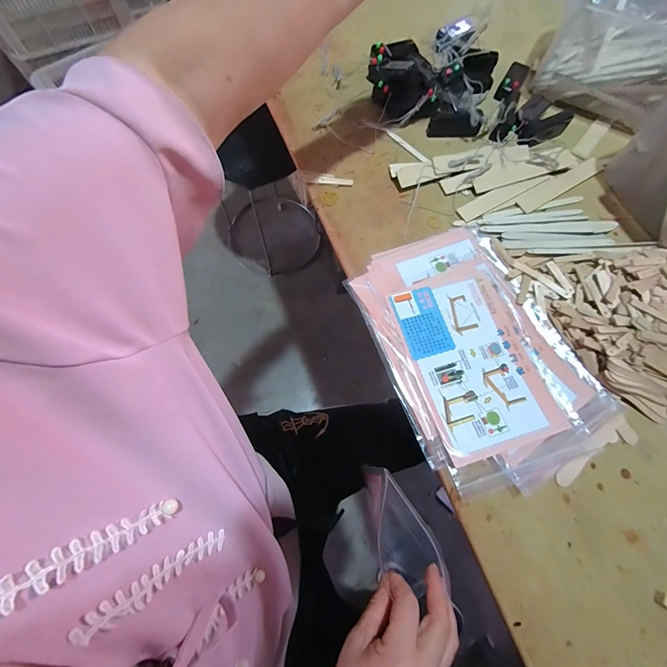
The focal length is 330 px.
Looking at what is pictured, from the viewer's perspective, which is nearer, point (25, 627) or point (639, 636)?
point (25, 627)

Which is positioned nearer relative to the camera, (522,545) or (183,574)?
(183,574)

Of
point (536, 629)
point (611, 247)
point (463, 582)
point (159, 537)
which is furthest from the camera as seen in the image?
point (463, 582)

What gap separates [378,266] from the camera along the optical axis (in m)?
0.433

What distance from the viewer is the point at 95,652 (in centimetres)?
15.4

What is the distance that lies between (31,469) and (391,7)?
822 millimetres

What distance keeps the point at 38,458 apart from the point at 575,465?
0.464 m

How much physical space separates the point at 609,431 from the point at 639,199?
13.55 inches

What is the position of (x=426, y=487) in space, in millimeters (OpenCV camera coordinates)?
(296, 487, 1043)

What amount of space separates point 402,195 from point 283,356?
2.552 ft

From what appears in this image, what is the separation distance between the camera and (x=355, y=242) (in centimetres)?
44.4

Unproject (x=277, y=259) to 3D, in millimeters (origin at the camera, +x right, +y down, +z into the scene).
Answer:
(-215, -282, 1264)

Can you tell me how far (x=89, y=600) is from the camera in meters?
0.168

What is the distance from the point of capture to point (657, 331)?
1.257ft

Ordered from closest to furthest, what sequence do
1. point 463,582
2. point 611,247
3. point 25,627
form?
point 25,627 < point 611,247 < point 463,582

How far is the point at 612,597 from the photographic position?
32.3cm

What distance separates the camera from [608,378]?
0.376 metres

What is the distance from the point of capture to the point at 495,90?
1.808 ft

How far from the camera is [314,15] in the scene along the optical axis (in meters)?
0.280

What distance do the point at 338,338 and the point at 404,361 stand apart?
2.489 ft

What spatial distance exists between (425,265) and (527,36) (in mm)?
529

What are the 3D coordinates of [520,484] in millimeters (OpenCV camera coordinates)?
(192, 155, 338)
